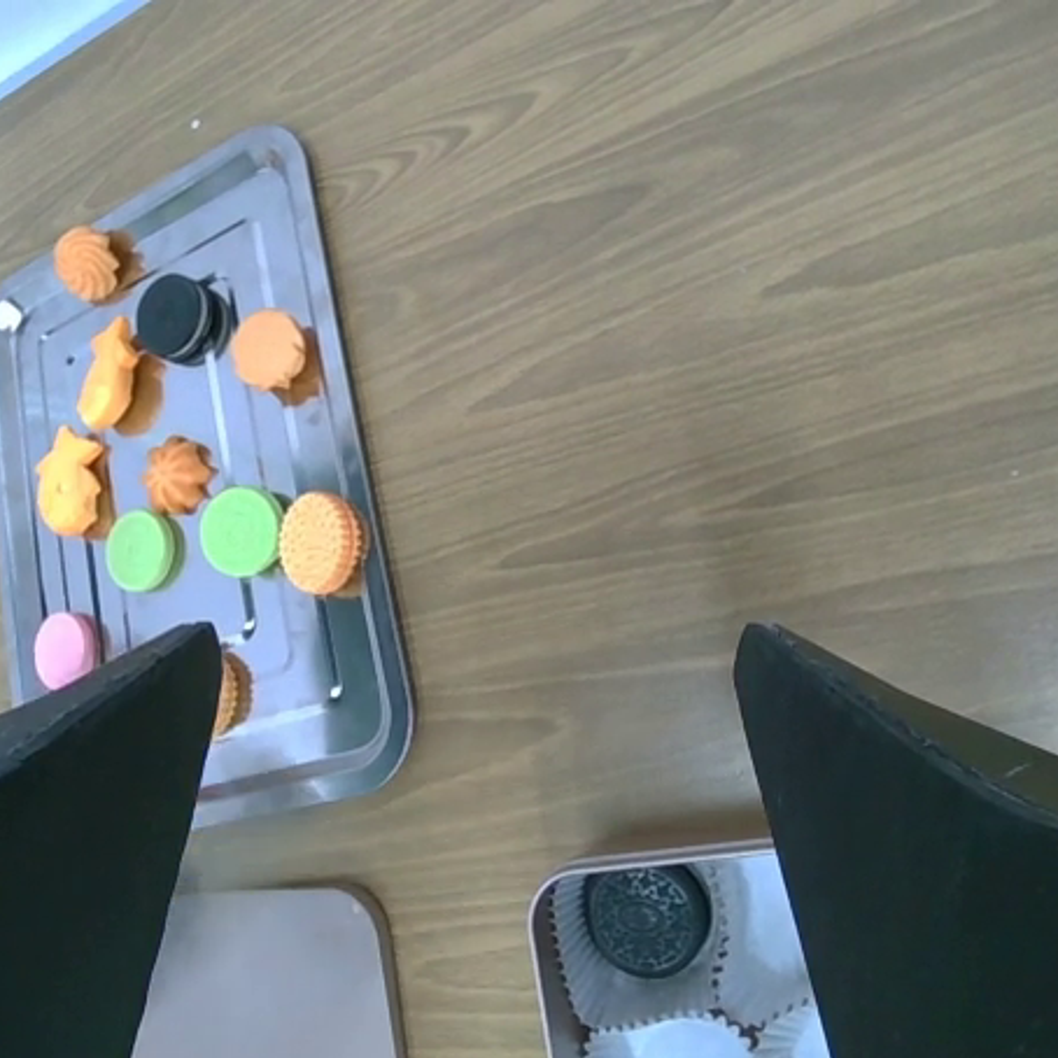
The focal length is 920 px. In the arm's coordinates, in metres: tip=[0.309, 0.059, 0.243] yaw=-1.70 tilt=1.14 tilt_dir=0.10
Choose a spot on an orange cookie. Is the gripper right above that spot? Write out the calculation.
Orange cookie: pixel (269, 348)
Spot straight below the gripper: (746, 710)
Offset right in the image ≈ -0.212 m
Offset up in the image ≈ 0.181 m
Image right, in the arm's axes = (cos(yaw), sin(yaw)) = (cos(-1.70), sin(-1.70)) = (-0.129, -0.992)
Image up, in the arm's axes = (-sin(yaw), cos(yaw)) = (0.992, -0.129)
Move = offset right × image right + offset up × image up = -0.212 × (-0.129, -0.992) + 0.181 × (0.992, -0.129) = (0.207, 0.187) m
Target = tip + move = (0.309, 0.059) + (0.207, 0.187) = (0.516, 0.246) m
Length of the move = √(0.207² + 0.187²) = 0.279 m
Lined up (within 0.02 m)? 0.279 ≥ 0.02, so no
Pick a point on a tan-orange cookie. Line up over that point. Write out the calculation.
Tan-orange cookie: pixel (320, 546)
Spot straight below the gripper: (746, 710)
Offset right in the image ≈ -0.181 m
Offset up in the image ≈ 0.078 m
Image right, in the arm's axes = (cos(yaw), sin(yaw)) = (cos(-1.70), sin(-1.70)) = (-0.129, -0.992)
Image up, in the arm's axes = (-sin(yaw), cos(yaw)) = (0.992, -0.129)
Move = offset right × image right + offset up × image up = -0.181 × (-0.129, -0.992) + 0.078 × (0.992, -0.129) = (0.101, 0.169) m
Target = tip + move = (0.309, 0.059) + (0.101, 0.169) = (0.410, 0.228) m
Length of the move = √(0.101² + 0.169²) = 0.197 m
Lined up before the move (within 0.02 m)? 0.197 ≥ 0.02, so no
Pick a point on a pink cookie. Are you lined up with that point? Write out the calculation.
Pink cookie: pixel (68, 635)
Spot straight below the gripper: (746, 710)
Offset right in the image ≈ -0.362 m
Offset up in the image ≈ 0.050 m
Image right, in the arm's axes = (cos(yaw), sin(yaw)) = (cos(-1.70), sin(-1.70)) = (-0.129, -0.992)
Image up, in the arm's axes = (-sin(yaw), cos(yaw)) = (0.992, -0.129)
Move = offset right × image right + offset up × image up = -0.362 × (-0.129, -0.992) + 0.050 × (0.992, -0.129) = (0.096, 0.353) m
Target = tip + move = (0.309, 0.059) + (0.096, 0.353) = (0.405, 0.412) m
Length of the move = √(0.096² + 0.353²) = 0.366 m
Lined up (within 0.02 m)? 0.366 ≥ 0.02, so no
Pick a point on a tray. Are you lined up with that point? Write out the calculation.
Tray: pixel (234, 220)
Spot straight below the gripper: (746, 710)
Offset right in the image ≈ -0.248 m
Offset up in the image ≈ 0.267 m
Image right, in the arm's axes = (cos(yaw), sin(yaw)) = (cos(-1.70), sin(-1.70)) = (-0.129, -0.992)
Image up, in the arm's axes = (-sin(yaw), cos(yaw)) = (0.992, -0.129)
Move = offset right × image right + offset up × image up = -0.248 × (-0.129, -0.992) + 0.267 × (0.992, -0.129) = (0.297, 0.212) m
Target = tip + move = (0.309, 0.059) + (0.297, 0.212) = (0.606, 0.271) m
Length of the move = √(0.297² + 0.212²) = 0.365 m
Lined up (within 0.02 m)? 0.365 ≥ 0.02, so no
